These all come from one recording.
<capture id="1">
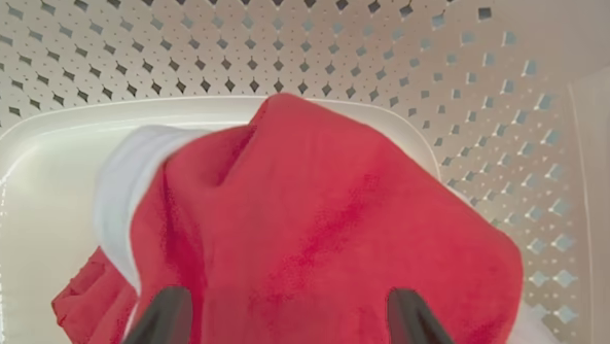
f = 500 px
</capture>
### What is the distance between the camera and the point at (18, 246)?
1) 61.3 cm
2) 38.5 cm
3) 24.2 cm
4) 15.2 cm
3

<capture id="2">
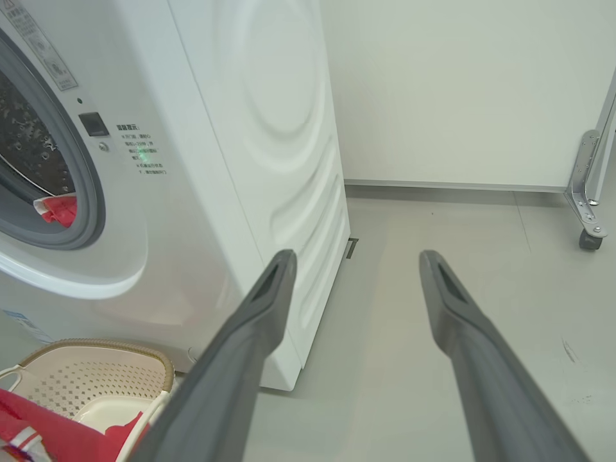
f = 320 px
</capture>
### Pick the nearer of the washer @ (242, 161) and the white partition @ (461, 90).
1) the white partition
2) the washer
2

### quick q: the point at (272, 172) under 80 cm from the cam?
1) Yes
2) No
1

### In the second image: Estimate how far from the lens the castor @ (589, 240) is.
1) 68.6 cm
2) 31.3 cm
1

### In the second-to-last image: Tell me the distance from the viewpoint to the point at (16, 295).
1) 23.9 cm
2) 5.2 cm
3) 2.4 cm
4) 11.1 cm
1

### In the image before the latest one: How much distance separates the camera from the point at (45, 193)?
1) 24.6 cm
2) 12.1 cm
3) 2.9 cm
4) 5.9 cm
1

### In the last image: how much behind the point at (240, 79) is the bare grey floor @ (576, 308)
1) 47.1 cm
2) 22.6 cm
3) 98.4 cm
2

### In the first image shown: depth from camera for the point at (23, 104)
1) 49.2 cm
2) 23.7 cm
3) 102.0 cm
2

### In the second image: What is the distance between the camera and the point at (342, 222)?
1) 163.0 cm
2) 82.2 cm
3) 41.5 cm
2

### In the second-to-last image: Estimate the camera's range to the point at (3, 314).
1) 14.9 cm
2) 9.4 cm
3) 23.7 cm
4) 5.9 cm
3

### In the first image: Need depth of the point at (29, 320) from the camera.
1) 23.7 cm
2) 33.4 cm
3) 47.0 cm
1

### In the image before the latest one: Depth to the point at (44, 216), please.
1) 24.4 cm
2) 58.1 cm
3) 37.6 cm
1

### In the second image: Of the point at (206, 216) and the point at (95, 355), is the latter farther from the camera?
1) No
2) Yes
2

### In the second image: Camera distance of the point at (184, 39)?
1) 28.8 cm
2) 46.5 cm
1

